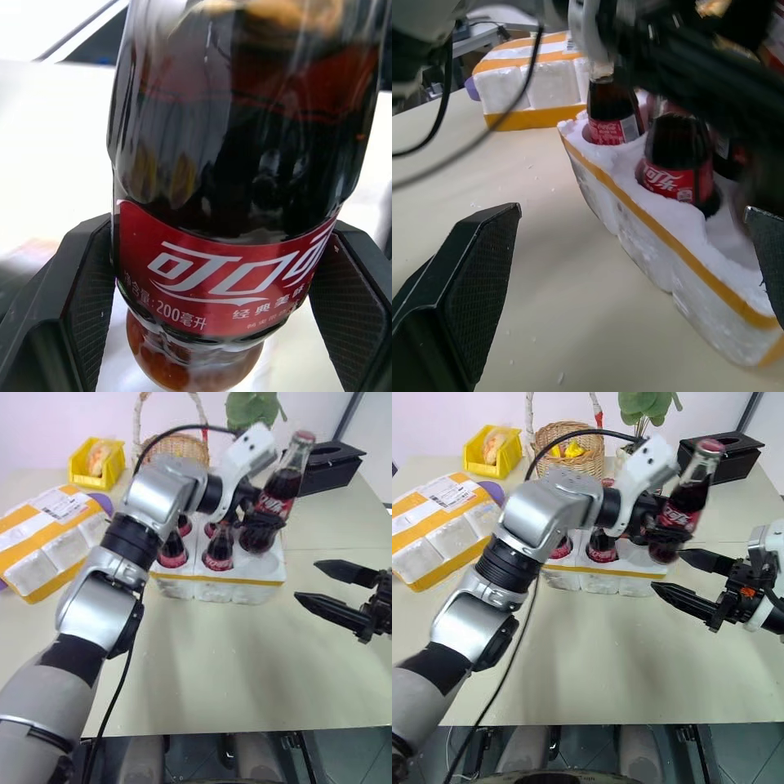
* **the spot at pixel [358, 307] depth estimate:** 68 mm
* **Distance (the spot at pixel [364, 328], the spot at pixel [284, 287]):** 17 mm
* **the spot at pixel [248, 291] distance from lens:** 64 mm
